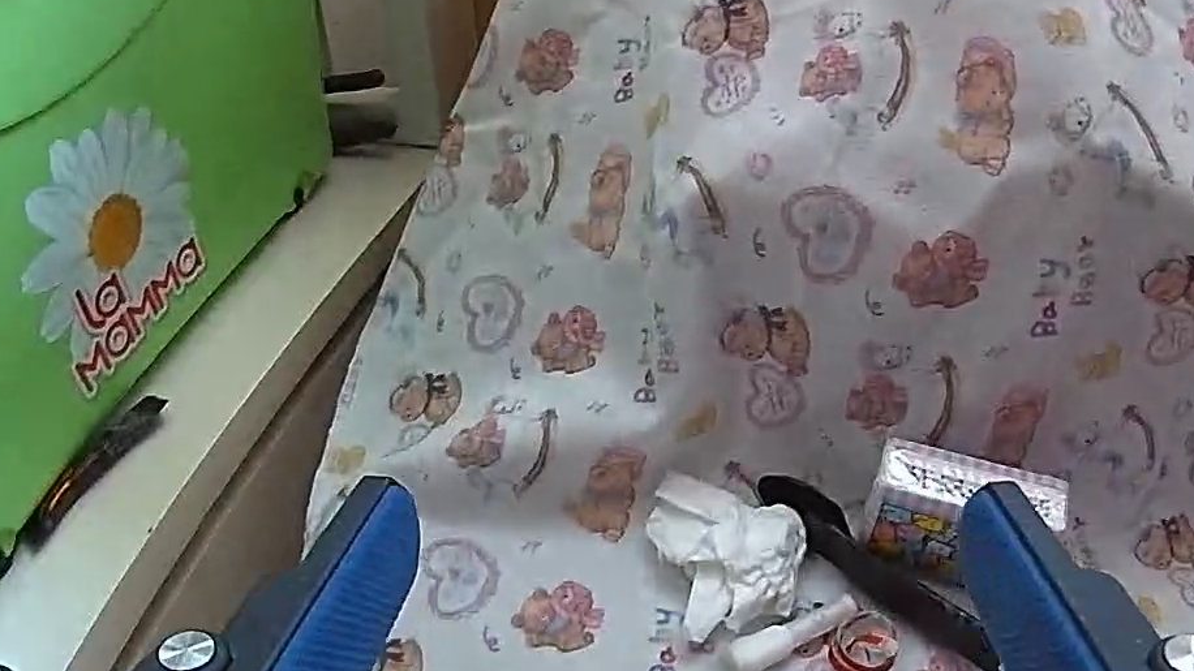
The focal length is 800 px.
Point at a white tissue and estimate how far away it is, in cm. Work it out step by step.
Location: (742, 551)
Edge pixels: (671, 563), (801, 521)
Apparent size = sqrt((801 - 671)^2 + (563 - 521)^2) = 137 px
Physical size: about 5.2 cm
Depth = focal length * physical size / apparent size = 800 * 5.2 / 137 = 30.4 cm
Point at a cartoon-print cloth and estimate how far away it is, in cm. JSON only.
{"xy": [960, 51], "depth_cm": 27.0}
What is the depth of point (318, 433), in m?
0.399
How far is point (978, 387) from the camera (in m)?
0.287
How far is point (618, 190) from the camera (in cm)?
34.0
